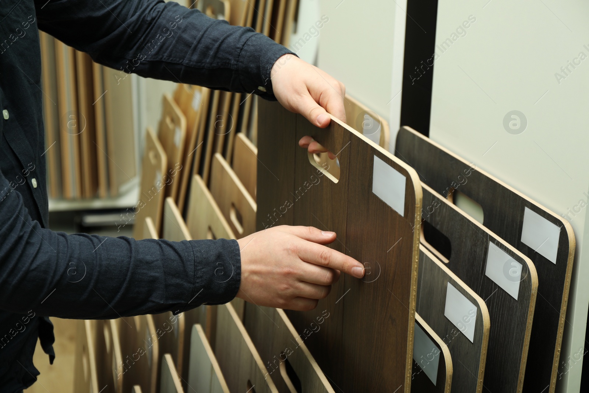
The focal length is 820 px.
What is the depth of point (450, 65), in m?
1.019
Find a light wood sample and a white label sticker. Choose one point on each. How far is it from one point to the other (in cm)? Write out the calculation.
Light wood sample: pixel (151, 184), depth ≈ 168.3 cm
White label sticker: pixel (426, 353), depth ≈ 91.5 cm
Gap across the image ≈ 48.2 cm
Depth gap = 168.3 − 91.5 = 76.8 cm
Total distance = √(gap across the image² + depth gap²) = √(48.2² + 76.8²) = 90.7 cm
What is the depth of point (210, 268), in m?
0.895
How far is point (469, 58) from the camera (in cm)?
98.7
